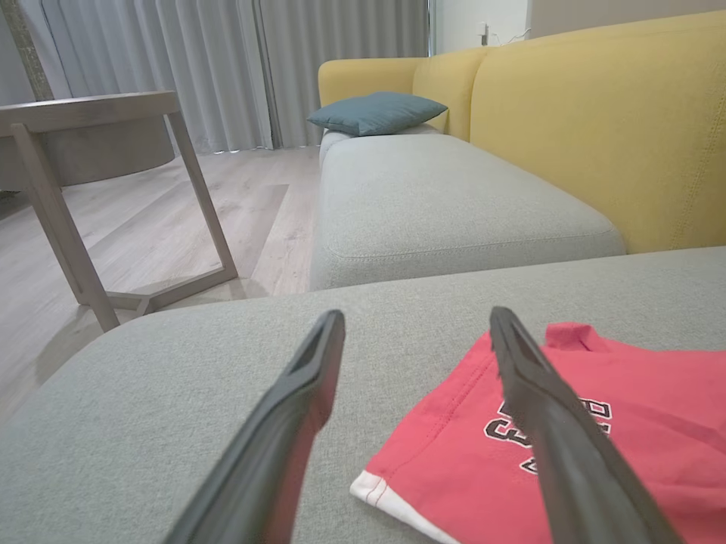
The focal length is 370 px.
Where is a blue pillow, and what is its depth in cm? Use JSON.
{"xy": [376, 112], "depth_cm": 156.6}
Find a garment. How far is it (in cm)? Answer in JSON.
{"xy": [688, 424], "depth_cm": 17.7}
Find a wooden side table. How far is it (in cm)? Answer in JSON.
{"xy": [67, 136], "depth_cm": 68.3}
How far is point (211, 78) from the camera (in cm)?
306.2
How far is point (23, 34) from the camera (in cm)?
216.1
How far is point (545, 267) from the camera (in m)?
0.451
